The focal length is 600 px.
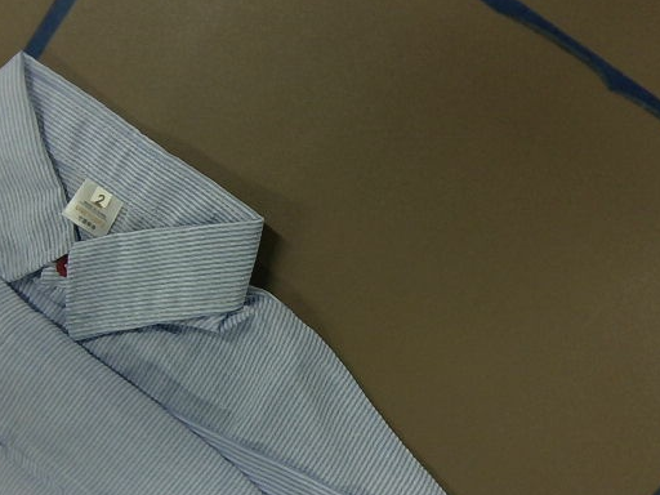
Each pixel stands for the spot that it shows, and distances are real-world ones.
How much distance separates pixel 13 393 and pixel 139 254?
0.352 ft

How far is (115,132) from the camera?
31.0cm

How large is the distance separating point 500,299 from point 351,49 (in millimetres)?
145

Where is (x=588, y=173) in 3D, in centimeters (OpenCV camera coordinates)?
(12.3, -3.5, 29.2)

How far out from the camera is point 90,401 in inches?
12.49

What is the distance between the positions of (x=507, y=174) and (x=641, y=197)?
0.06m

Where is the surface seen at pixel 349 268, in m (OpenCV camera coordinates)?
(0.010, 0.011, 0.305)

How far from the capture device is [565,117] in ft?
0.96

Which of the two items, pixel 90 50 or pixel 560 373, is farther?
pixel 90 50

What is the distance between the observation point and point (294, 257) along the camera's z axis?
30.8cm

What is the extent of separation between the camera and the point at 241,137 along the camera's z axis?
12.19 inches

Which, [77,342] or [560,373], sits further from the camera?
[77,342]

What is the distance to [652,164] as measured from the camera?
28.8 centimetres

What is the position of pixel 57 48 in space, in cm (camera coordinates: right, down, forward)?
(-14.7, -10.8, 31.8)

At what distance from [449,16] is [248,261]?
0.512ft

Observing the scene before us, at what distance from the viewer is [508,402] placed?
0.975 feet

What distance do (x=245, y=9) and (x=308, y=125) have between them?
0.225 feet

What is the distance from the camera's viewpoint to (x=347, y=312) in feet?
1.00

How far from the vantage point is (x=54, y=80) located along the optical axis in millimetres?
313

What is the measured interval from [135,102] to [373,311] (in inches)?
6.57
